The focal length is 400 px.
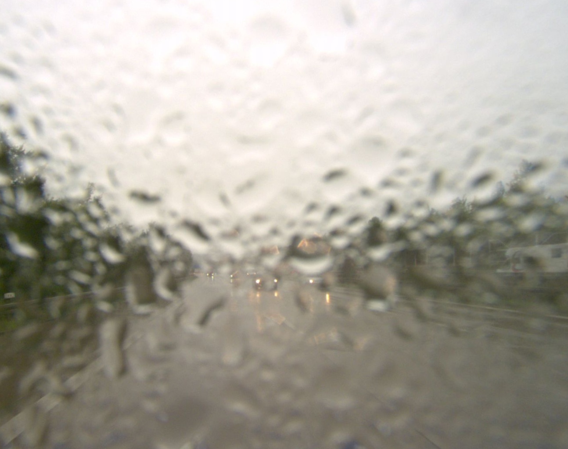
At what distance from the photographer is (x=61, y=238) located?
24302 mm

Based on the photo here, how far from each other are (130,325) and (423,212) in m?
72.4

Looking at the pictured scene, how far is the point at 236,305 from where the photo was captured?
1809 centimetres

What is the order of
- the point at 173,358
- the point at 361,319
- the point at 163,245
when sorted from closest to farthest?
the point at 173,358, the point at 361,319, the point at 163,245

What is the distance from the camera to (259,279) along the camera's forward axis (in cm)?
3402

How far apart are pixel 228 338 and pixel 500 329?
21.1ft

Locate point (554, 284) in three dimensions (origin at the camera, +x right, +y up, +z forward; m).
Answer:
(9.65, -2.36, 16.48)

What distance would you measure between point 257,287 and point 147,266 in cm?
2621

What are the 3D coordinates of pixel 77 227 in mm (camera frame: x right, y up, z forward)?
(-15363, -121, 27537)

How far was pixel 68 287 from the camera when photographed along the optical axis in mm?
24147

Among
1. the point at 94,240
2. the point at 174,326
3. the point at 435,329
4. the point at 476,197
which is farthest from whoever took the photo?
the point at 476,197

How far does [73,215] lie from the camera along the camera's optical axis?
99.5 ft

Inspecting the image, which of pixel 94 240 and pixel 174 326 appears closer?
pixel 174 326

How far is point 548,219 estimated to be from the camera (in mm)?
56414

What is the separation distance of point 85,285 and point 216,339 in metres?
22.5

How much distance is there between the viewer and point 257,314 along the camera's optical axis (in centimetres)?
1430

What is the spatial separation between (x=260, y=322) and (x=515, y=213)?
5638 centimetres

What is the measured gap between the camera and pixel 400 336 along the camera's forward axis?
9.38 metres

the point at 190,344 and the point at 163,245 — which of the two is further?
the point at 163,245

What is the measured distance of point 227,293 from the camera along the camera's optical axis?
2602 cm

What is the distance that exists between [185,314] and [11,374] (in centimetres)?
875

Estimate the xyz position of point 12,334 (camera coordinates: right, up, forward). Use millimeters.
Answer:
(-7486, -2959, 9551)
